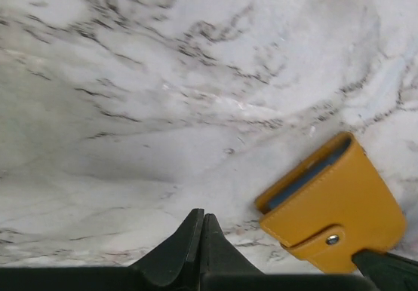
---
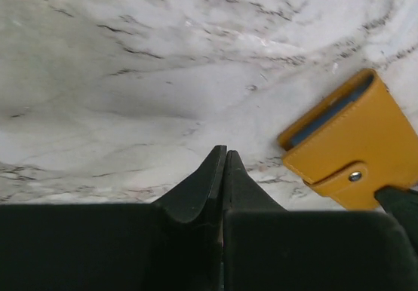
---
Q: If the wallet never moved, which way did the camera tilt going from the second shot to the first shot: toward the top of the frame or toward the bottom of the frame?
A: Toward the top of the frame
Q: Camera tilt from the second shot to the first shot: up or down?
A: Up
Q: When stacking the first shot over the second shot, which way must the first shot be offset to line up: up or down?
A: Up
